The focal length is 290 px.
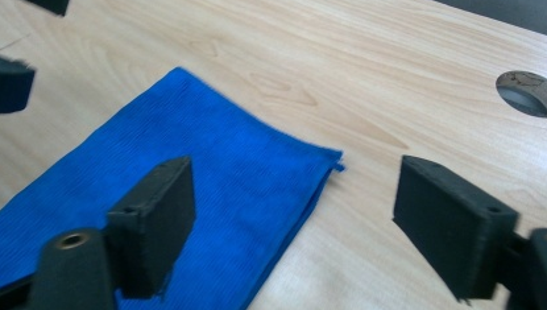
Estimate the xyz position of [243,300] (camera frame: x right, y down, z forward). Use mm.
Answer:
(-16, 75, 147)

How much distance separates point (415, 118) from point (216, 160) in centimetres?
14.7

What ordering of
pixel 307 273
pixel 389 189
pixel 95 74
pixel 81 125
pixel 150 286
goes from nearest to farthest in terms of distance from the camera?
1. pixel 150 286
2. pixel 307 273
3. pixel 389 189
4. pixel 81 125
5. pixel 95 74

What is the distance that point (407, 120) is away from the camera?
0.690ft

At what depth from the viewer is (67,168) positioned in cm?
18.1

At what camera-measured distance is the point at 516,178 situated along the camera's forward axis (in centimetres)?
18.6

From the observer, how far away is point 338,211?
174mm

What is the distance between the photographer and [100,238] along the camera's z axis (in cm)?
6.2

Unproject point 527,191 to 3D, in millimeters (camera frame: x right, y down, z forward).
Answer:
(160, 23, 181)

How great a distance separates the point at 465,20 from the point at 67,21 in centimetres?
38.4

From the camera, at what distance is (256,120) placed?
205mm

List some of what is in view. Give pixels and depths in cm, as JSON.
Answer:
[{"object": "cloth", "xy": [210, 194], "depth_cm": 17.7}]

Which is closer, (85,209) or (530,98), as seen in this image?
(85,209)

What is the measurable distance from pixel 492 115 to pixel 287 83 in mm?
154

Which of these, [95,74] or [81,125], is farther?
[95,74]

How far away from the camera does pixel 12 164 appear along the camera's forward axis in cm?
19.3

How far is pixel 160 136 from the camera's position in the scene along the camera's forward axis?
0.20 m

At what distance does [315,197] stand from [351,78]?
11.2 centimetres
